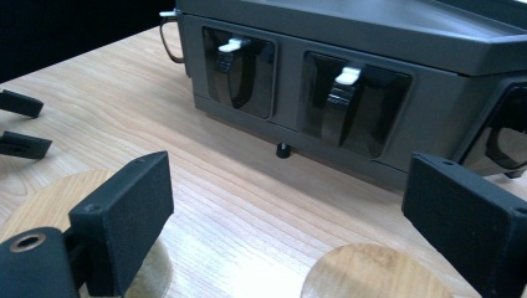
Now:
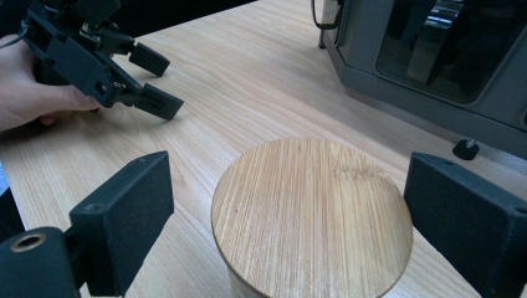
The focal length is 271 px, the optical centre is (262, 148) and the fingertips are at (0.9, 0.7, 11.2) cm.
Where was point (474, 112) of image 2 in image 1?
[274, 123]
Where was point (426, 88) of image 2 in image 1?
[240, 110]
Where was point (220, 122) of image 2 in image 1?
[90, 154]
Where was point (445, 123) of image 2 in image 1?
[263, 132]
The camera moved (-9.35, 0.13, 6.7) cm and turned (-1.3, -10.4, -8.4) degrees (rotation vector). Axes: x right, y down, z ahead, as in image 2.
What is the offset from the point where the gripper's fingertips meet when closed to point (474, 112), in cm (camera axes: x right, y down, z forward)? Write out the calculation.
Same point in image 1: (274, 123)
Lens distortion: small
With the camera's turn undone = (274, 123) rotated by (1.3, 10.4, 8.4) degrees = (328, 122)
Shift in x = 328 − 474 = -146 px
Pixels from centre = 328 − 262 = 66 px
Depth = (focal length × move right − pixels from centre × move ahead) ÷ shift = (271 × (-9.35) − 66 × 6.7) ÷ (-146) = (-2533.85 − 442.2) ÷ (-146) = -2976.05 ÷ (-146) = 20.4 cm
Right of the camera = (x − centre x) × depth ÷ focal length = (474 − 262) × 20.4 ÷ 271 = 16.0 cm
Down from the camera = (y − centre y) × depth ÷ focal length = (112 − 148) × 20.4 ÷ 271 = -2.7 cm
Offset = (right, down, depth) − fingertips = (16.0, -2.7, 20.4) − (0.9, 0.7, 11.2) = (15.1, -3.4, 9.2) cm
Would closing now pinch that exact spot? no
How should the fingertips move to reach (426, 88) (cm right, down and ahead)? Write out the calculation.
Same point in image 1: (240, 110)
Lens distortion: small
With the camera's turn undone = (240, 110) rotated by (1.3, 10.4, 8.4) degrees = (295, 104)
Shift in x = 295 − 426 = -131 px
Pixels from centre = 295 − 262 = 33 px
Depth = (focal length × move right − pixels from centre × move ahead) ÷ shift = (271 × (-9.35) − 33 × 6.7) ÷ (-131) = (-2533.85 − 221.1) ÷ (-131) = -2754.95 ÷ (-131) = 21.0 cm
Right of the camera = (x − centre x) × depth ÷ focal length = (426 − 262) × 21.0 ÷ 271 = 12.7 cm
Down from the camera = (y − centre y) × depth ÷ focal length = (88 − 148) × 21.0 ÷ 271 = -4.6 cm
Offset = (right, down, depth) − fingertips = (12.7, -4.6, 21.0) − (0.9, 0.7, 11.2) = (11.8, -5.3, 9.8) cm
Would closing now pinch that exact spot? no
